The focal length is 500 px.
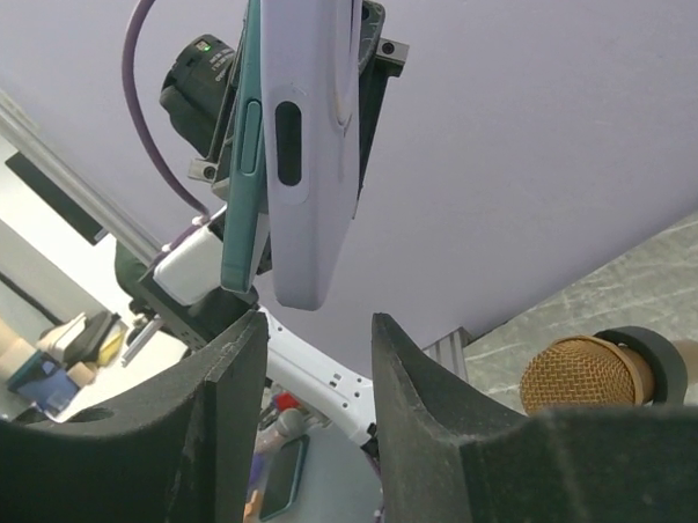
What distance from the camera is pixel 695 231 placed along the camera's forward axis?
667 mm

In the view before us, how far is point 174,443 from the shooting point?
66mm

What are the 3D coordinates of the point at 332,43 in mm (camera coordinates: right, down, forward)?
(-3, -44, 101)

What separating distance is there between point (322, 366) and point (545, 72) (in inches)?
18.83

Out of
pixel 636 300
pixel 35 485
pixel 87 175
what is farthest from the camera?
pixel 87 175

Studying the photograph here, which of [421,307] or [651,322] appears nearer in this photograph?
[651,322]

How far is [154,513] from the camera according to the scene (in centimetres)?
6.2

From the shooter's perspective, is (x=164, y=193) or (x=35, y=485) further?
(x=164, y=193)

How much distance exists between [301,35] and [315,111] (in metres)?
0.015

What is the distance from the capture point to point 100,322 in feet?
9.723

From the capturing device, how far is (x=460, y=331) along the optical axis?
0.856 metres

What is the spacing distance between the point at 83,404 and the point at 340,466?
2.375 m

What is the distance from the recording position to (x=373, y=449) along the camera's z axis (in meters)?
0.562

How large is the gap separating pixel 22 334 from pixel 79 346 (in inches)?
15.98

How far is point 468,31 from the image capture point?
0.651m

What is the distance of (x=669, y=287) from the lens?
2.059 feet

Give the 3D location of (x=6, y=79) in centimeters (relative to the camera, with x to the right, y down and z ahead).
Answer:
(-51.3, -27.3, 73.0)

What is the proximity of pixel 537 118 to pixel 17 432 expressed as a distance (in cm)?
74.3

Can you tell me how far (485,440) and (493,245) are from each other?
30.44 inches

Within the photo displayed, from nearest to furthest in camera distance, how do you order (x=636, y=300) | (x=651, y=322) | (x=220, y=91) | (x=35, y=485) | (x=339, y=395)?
(x=35, y=485) → (x=220, y=91) → (x=339, y=395) → (x=651, y=322) → (x=636, y=300)

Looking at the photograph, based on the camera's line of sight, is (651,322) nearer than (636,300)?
Yes

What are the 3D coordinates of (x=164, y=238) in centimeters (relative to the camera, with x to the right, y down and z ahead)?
(-30.8, -3.8, 83.1)

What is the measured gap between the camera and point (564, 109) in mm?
684
